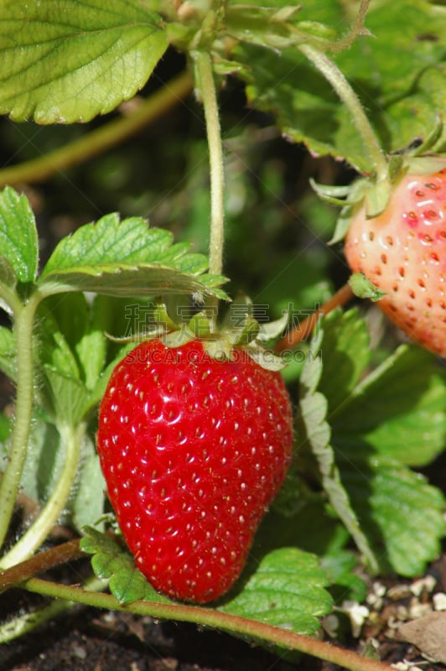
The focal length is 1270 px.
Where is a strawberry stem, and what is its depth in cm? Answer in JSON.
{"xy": [214, 158], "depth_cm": 19.8}
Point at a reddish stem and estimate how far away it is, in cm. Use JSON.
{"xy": [313, 319], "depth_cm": 22.3}
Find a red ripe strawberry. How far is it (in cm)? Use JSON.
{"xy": [193, 460], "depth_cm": 18.4}
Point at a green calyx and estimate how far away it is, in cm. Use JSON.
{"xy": [220, 337], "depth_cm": 19.1}
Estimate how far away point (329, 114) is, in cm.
22.7
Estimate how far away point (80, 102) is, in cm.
20.0
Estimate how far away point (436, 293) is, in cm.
20.5
